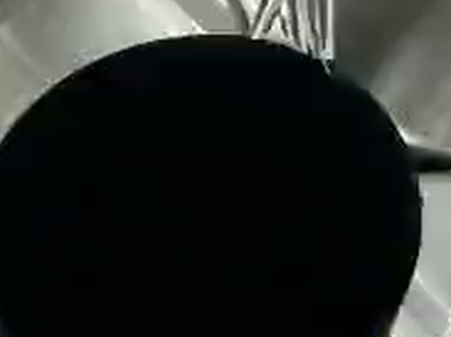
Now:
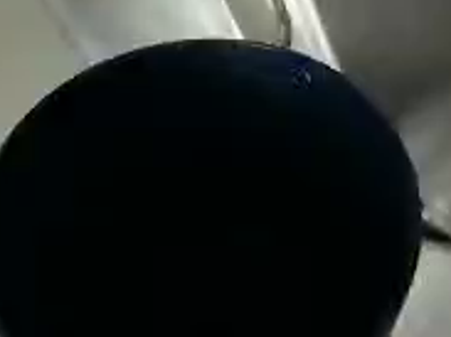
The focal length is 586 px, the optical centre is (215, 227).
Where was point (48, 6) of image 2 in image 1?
[17, 60]
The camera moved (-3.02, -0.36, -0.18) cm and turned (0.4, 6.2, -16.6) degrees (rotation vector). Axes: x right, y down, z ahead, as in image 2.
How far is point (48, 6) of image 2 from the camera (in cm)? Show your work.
In image 1: (17, 60)
Lens distortion: small
Corrected for the turn = (17, 60) rotated by (-0.4, -6.2, 16.6) degrees = (4, -3)
Parallax in x = 4 - 48 = -44 px
Pixels from centre = 4 - 215 = -211 px
Depth = (focal length * move right - pixels from centre * move ahead) / parallax = (586 * (-3.02) - (-211) * (-0.18)) / (-44) = (-1769.72 - 37.98) / (-44) = -1807.7 / (-44) = 41.1 cm
